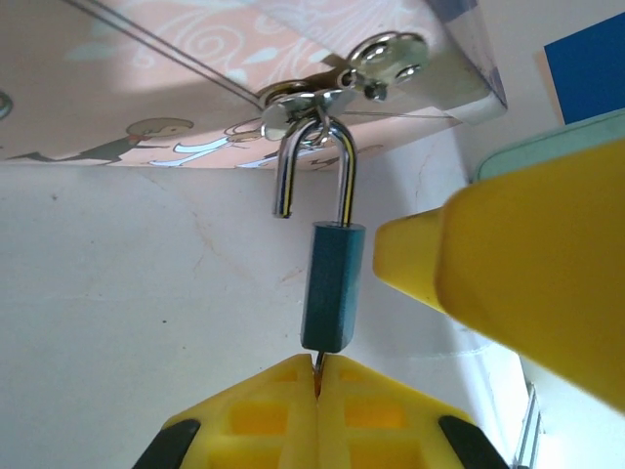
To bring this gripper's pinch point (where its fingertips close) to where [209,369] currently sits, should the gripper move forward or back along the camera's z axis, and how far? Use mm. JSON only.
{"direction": "forward", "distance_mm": 21}

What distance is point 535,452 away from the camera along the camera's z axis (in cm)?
46.1

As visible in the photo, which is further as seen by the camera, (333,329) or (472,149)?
(472,149)

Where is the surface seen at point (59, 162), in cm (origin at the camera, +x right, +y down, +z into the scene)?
(-6.0, -1.7, 8.9)

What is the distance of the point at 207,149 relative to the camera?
107 millimetres

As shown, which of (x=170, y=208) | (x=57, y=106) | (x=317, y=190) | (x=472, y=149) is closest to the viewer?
(x=57, y=106)

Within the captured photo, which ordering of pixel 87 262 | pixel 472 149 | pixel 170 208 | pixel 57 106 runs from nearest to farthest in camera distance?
1. pixel 57 106
2. pixel 87 262
3. pixel 170 208
4. pixel 472 149

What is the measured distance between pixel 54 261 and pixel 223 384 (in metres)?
0.06

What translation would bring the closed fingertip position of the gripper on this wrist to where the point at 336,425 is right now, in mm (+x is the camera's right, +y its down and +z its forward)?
(2, -4, -32)

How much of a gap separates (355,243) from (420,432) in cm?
3.4

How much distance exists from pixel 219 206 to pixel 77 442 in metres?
0.08

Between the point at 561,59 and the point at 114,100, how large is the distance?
2.225ft

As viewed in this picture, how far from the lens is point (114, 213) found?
0.10m

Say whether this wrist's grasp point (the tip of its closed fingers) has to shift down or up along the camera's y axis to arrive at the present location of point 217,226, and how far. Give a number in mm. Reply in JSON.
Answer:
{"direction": "up", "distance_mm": 37}

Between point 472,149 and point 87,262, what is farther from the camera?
point 472,149

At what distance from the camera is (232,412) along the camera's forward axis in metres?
0.07

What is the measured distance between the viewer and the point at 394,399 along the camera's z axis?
0.07 metres

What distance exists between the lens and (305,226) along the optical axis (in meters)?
0.17

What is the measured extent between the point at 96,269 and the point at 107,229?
0.43 inches

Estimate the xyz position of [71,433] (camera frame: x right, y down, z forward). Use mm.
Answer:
(-52, 43, 82)

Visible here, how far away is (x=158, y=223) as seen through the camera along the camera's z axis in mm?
111

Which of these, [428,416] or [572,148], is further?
[572,148]

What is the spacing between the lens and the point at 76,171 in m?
0.10

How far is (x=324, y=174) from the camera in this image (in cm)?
19.8

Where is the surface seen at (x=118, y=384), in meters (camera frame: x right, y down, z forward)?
(-0.047, 0.036, 0.092)

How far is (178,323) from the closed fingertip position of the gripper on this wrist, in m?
0.04

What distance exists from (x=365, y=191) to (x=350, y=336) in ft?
0.53
